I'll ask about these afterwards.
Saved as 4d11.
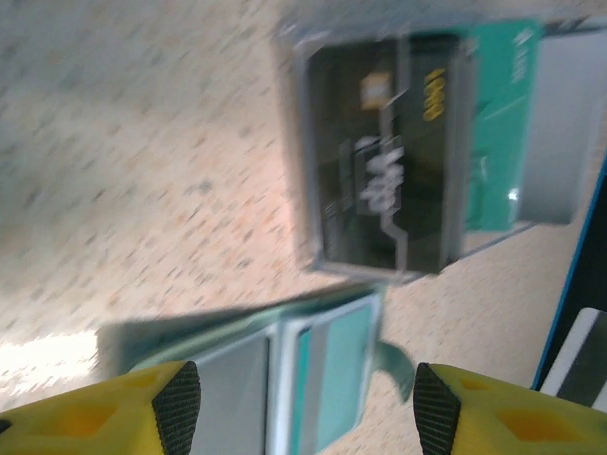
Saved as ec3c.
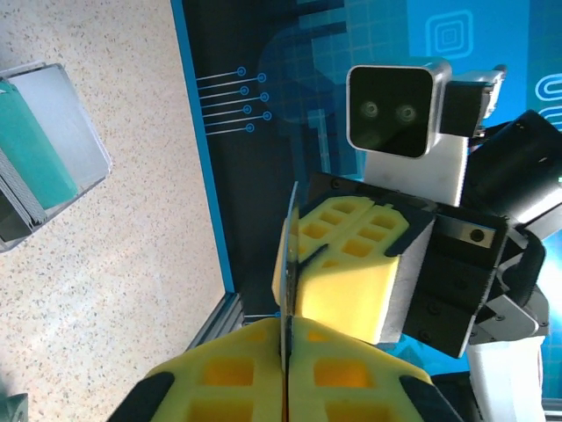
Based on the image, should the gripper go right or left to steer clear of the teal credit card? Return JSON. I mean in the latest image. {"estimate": "right"}
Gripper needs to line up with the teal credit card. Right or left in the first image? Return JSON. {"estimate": "right"}
